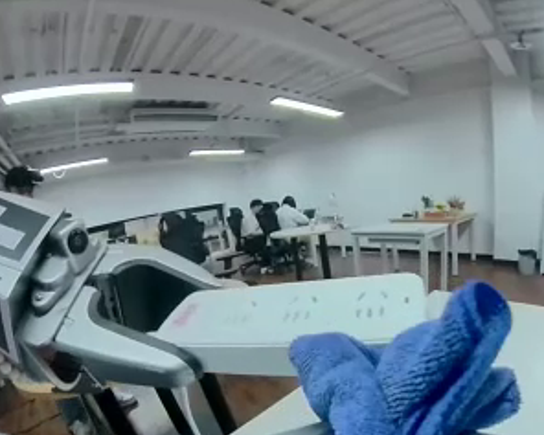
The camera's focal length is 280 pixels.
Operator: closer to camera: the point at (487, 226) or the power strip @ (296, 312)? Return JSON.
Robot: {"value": "power strip @ (296, 312)"}
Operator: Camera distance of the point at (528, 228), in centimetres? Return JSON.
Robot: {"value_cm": 254.9}
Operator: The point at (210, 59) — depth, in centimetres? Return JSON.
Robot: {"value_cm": 362.5}
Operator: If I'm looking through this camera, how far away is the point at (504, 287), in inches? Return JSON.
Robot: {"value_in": 86.3}
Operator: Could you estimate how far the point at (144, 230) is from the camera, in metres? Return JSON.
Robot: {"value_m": 6.405}
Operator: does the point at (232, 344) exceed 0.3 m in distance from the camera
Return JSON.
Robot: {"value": false}
